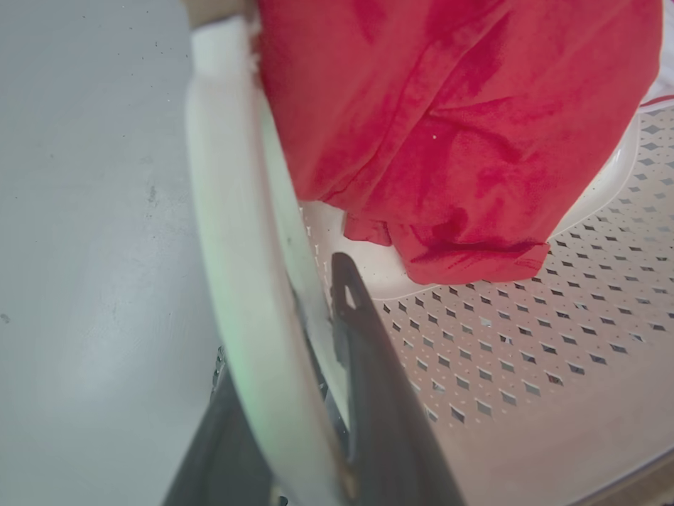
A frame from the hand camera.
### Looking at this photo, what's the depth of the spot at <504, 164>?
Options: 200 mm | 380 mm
200 mm

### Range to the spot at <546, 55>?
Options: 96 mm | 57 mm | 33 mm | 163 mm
163 mm

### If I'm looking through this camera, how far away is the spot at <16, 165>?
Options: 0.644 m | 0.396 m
0.396 m

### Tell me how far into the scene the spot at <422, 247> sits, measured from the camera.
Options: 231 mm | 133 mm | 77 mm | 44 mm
231 mm

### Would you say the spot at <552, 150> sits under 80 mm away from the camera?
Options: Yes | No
No

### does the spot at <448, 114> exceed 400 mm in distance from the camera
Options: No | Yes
No

